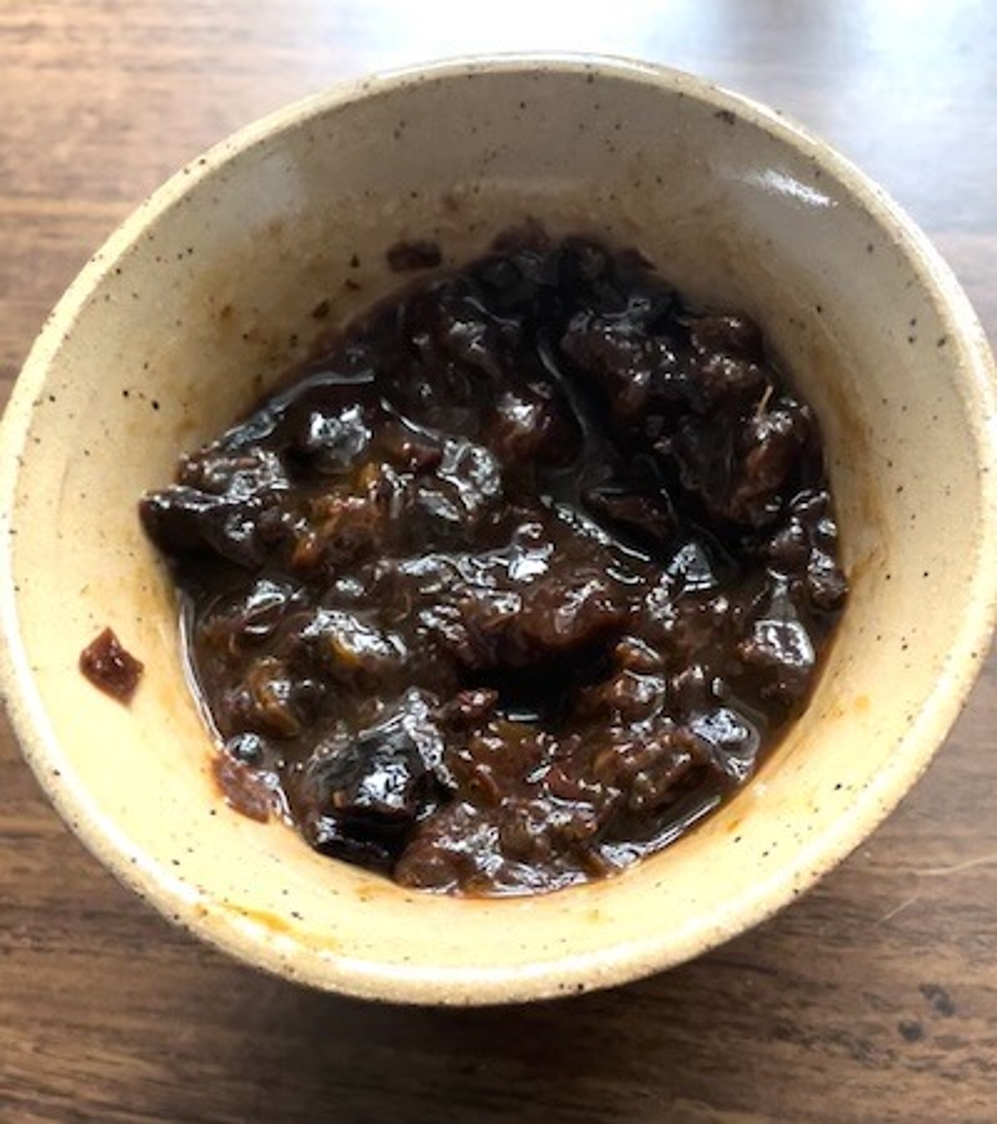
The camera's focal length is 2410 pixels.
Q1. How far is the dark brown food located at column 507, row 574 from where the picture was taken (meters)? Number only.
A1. 0.288

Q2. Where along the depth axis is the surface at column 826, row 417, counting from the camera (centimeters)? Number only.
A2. 28.7

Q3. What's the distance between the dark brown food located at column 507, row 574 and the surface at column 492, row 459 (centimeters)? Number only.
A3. 1.5

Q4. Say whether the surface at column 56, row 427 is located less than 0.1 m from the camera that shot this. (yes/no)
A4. no

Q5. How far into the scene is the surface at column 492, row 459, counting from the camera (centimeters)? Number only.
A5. 29.2

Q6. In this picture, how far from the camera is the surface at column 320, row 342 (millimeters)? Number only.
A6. 304

